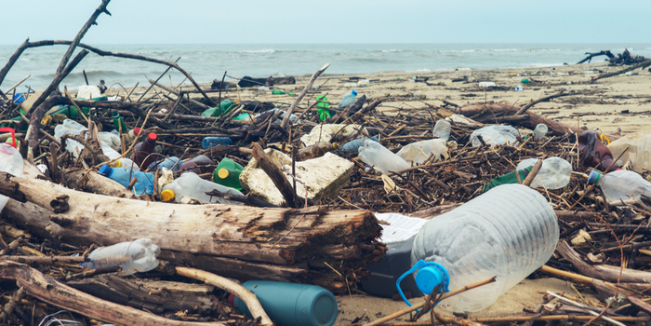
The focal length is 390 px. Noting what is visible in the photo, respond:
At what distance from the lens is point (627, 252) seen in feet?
5.59

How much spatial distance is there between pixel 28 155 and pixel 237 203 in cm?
140

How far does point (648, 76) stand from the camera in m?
11.1

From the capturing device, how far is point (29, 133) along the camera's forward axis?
2.73 metres

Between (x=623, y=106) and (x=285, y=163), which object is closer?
(x=285, y=163)

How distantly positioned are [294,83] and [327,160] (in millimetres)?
9709

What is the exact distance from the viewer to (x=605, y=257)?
66.9 inches

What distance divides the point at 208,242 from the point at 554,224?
140 cm

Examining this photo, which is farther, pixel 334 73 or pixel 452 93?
pixel 334 73

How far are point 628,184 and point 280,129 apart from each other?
2.54 metres

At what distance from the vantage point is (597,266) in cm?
158

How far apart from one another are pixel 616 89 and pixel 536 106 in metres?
3.39

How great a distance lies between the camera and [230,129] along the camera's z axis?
3.59 m

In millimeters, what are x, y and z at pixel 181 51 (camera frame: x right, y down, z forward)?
(-12944, -10012, 35344)

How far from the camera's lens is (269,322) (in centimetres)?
122

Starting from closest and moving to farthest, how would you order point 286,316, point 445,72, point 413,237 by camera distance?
1. point 286,316
2. point 413,237
3. point 445,72

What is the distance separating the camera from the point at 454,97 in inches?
328

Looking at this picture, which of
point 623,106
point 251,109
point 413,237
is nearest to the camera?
point 413,237

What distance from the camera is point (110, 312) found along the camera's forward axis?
131 centimetres

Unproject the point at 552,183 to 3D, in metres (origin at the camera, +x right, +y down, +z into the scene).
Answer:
(1.43, 0.13, 2.46)

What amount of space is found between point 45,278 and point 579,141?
352 cm

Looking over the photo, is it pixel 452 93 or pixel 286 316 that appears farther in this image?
pixel 452 93

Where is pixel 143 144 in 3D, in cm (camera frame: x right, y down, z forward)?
(-132, -13, 286)
